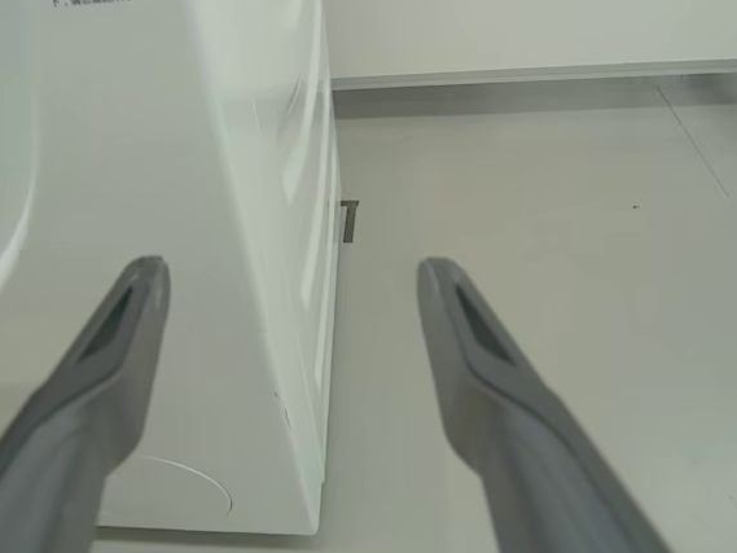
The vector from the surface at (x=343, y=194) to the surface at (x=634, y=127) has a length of 15.2 in.
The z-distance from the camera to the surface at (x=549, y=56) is 33.4 in.
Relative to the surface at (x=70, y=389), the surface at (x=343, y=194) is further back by 28.6 in.
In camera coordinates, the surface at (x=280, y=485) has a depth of 15.7 in.
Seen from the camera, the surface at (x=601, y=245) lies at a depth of 28.0 in.
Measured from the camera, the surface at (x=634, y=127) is 34.5 in away.
